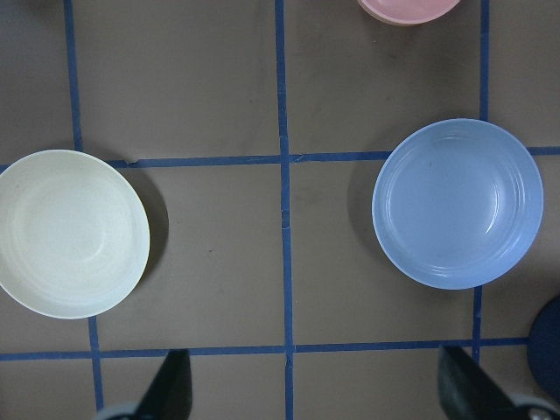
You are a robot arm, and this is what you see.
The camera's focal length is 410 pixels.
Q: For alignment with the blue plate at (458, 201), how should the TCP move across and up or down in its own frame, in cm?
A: 20.1 right / 3.1 up
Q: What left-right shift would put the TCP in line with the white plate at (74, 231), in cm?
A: 26.5 left
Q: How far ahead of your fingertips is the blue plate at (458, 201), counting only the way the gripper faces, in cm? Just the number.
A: 33.9
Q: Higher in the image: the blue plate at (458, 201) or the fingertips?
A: the blue plate at (458, 201)
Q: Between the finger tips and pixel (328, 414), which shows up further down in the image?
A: pixel (328, 414)
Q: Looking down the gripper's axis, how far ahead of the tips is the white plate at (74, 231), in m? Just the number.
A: 0.336
